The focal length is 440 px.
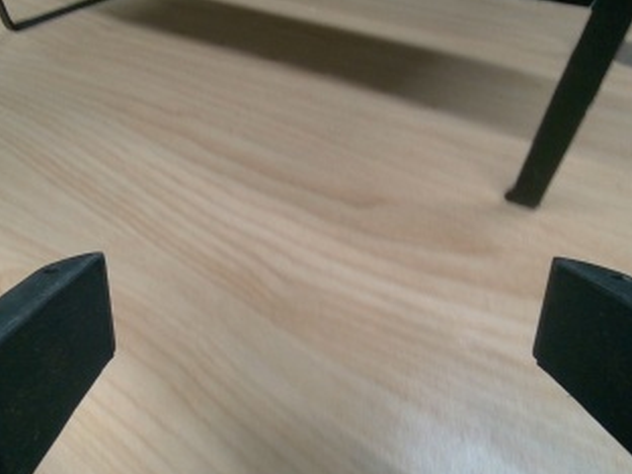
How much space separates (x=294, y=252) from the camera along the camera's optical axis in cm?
15.0

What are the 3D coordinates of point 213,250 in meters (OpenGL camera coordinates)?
(-0.035, -0.004, -0.149)

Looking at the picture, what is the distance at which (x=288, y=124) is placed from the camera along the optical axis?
203 mm

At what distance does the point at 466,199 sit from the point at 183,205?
0.351 feet

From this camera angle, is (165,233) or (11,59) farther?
(11,59)

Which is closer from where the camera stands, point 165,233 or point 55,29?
point 165,233

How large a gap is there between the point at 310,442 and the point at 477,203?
4.22 inches

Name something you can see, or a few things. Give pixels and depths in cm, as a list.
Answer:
- rack leg [570, 106]: 14.9 cm

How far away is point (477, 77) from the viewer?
0.779 feet

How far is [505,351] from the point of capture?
0.127 metres

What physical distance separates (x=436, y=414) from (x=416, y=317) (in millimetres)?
29

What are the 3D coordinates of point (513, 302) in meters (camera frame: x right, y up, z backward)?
(0.060, -0.020, -0.138)

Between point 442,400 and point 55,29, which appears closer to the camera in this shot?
point 442,400

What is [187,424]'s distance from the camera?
10.8 centimetres

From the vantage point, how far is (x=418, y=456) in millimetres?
106

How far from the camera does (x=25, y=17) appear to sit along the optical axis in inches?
11.18

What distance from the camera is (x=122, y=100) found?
0.214 m

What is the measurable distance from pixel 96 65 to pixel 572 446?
0.883 ft
